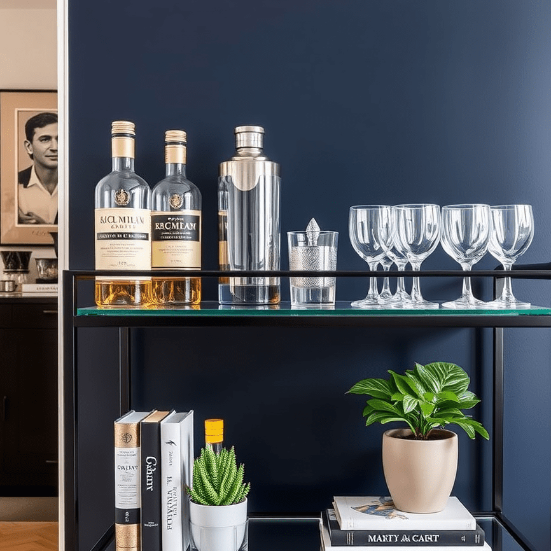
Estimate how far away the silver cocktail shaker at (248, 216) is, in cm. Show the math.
Endpoints: (249, 125), (248, 305)
True size ~ 34.4 cm
Size in pixels = sqrt((249 - 248)**2 + (305 - 125)**2) = 180 px
Focal length ~ 790 px
Depth = focal length * true size / size in pixels = 790 * 34.4 / 180 = 151.0 cm
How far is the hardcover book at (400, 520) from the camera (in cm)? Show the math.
Endpoints: (334, 513), (470, 513)
True size ~ 24.7 cm
Size in pixels = 470 - 334 = 136 px
Depth = focal length * true size / size in pixels = 790 * 24.7 / 136 = 143.5 cm
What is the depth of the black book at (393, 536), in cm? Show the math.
Endpoints: (324, 526), (484, 542)
True size ~ 28.5 cm
Size in pixels = sqrt((484 - 324)**2 + (542 - 526)**2) = 161 px
Depth = focal length * true size / size in pixels = 790 * 28.5 / 161 = 139.8 cm
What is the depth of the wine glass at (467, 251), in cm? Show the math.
Endpoints: (465, 204), (465, 309)
True size ~ 18.7 cm
Size in pixels = 309 - 204 = 105 px
Depth = focal length * true size / size in pixels = 790 * 18.7 / 105 = 140.7 cm
